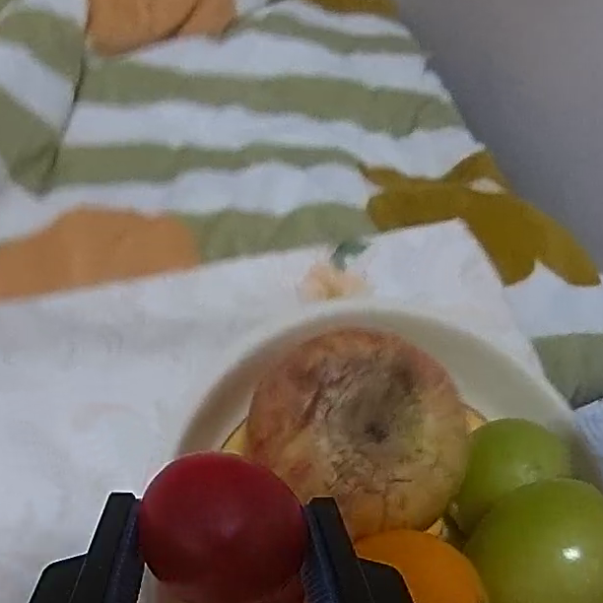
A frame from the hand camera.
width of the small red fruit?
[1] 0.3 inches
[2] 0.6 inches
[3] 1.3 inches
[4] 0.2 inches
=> 3
